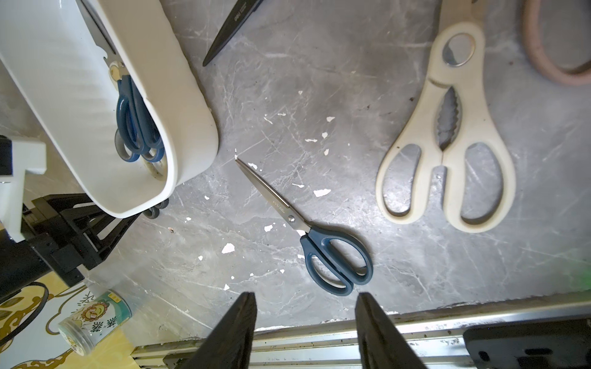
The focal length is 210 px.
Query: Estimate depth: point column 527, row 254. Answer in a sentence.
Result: Its depth is about 147 mm.
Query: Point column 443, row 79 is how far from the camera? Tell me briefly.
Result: Roughly 129 mm.
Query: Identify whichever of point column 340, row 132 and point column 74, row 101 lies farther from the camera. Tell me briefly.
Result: point column 74, row 101
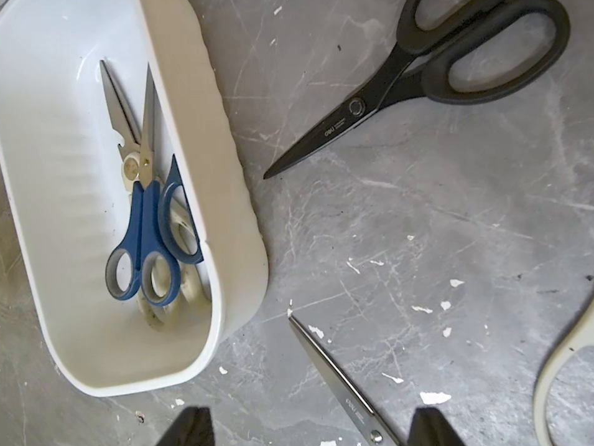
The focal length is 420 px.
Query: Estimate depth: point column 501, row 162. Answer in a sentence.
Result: Its depth is about 202 mm.
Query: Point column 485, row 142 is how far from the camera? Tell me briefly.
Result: Roughly 204 mm.
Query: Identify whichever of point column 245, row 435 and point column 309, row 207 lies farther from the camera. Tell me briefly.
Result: point column 245, row 435
